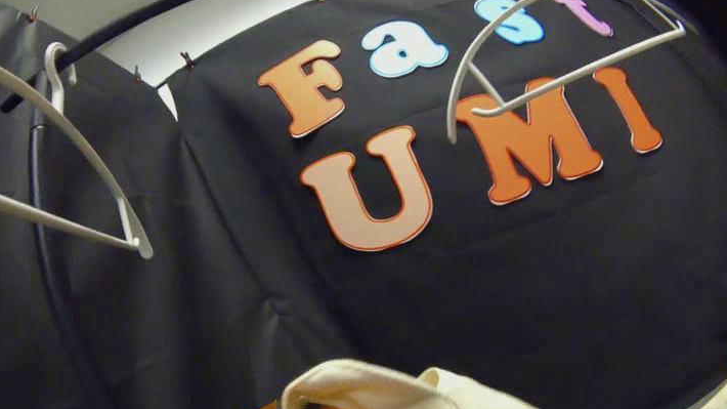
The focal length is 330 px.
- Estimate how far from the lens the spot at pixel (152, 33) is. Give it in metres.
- about 1.542 m
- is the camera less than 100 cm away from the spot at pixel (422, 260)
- yes
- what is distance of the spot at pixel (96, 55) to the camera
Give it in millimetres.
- about 680 mm
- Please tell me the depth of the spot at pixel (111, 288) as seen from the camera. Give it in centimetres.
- about 42.8 cm
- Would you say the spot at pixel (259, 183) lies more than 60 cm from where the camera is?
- yes
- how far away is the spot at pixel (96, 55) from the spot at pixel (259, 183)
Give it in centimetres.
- about 75.2 cm
